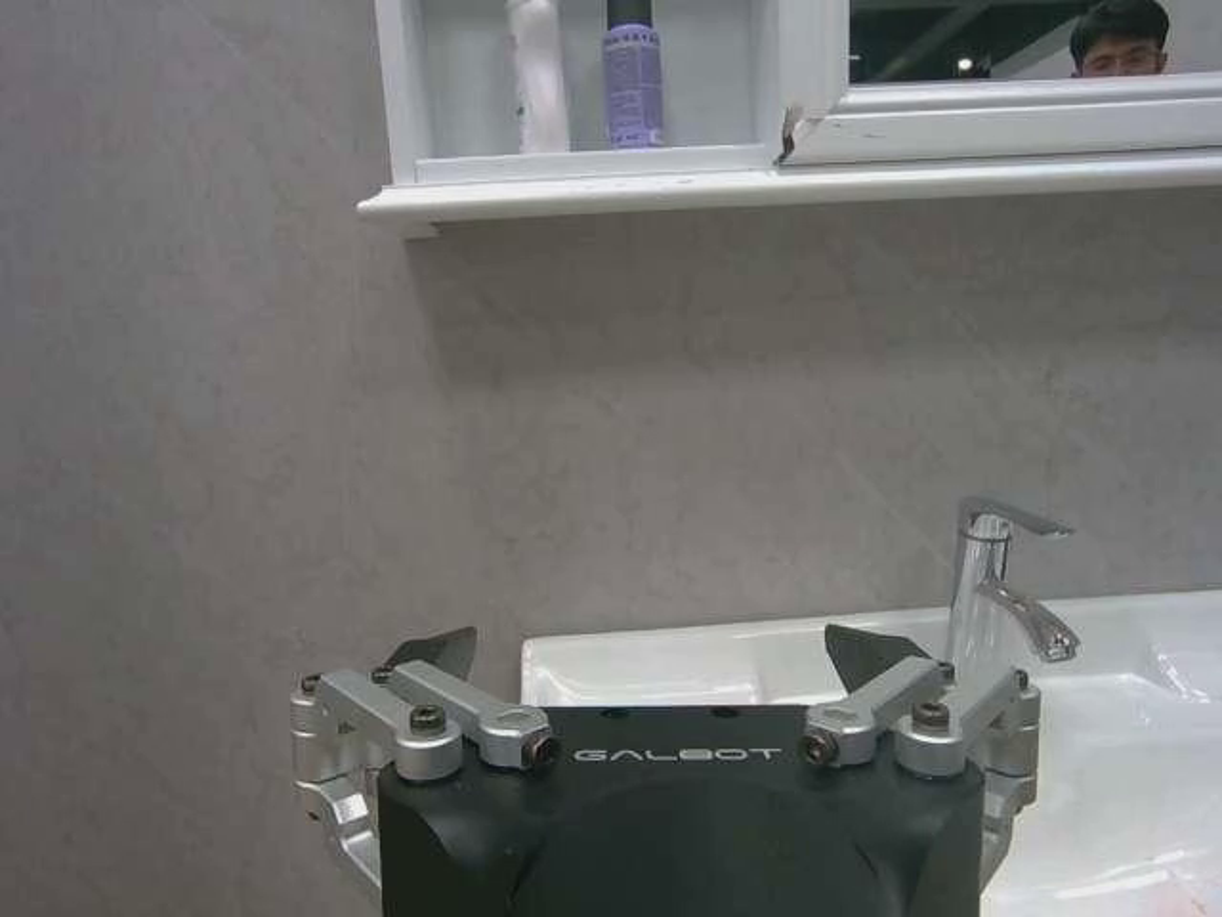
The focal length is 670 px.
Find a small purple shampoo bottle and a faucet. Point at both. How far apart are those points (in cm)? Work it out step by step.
Small purple shampoo bottle: at (631, 42), depth ~ 48.7 cm
Faucet: at (986, 520), depth ~ 53.5 cm
Difference in the image plane ~ 46.1 cm
Depth difference = 53.5 - 48.7 = 4.8 cm
Straight-line distance = sqrt(difference in the image plane**2 + depth difference**2) = sqrt(46.1**2 + 4.8**2) = 46.3 cm
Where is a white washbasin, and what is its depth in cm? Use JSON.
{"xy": [1117, 839], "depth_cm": 53.5}
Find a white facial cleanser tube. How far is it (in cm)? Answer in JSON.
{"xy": [537, 75], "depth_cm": 48.6}
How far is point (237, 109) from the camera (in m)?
0.53
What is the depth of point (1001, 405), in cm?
60.6
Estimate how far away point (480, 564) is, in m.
0.61
